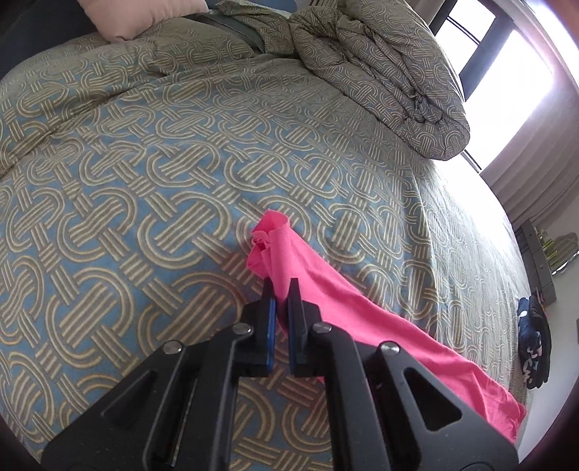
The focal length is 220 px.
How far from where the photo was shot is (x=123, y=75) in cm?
21.9

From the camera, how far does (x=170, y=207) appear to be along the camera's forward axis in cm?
18.0

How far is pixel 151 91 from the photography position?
0.25m

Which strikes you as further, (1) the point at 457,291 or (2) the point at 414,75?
(2) the point at 414,75

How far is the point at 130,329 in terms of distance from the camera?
116mm

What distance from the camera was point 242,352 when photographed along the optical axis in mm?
69

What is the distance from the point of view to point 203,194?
0.657 ft

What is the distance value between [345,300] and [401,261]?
146 millimetres

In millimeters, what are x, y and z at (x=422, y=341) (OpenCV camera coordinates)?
(140, 111, 169)

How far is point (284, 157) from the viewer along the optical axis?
27.4 centimetres

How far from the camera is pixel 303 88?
451 mm

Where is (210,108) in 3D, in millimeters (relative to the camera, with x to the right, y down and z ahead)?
(-106, -180, 282)

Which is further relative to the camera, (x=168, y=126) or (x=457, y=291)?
(x=457, y=291)

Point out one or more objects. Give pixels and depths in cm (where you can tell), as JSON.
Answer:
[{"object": "pink pants", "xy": [362, 319], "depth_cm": 16.1}, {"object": "pale curtain", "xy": [524, 174]}, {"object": "pink pillow", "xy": [144, 18]}, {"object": "bright window", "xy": [507, 73]}, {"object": "patterned bedspread", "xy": [144, 174], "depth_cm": 18.6}]

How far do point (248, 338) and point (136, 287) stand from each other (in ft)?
0.36

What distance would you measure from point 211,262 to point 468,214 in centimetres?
67.3

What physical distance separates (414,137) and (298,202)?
0.50 meters
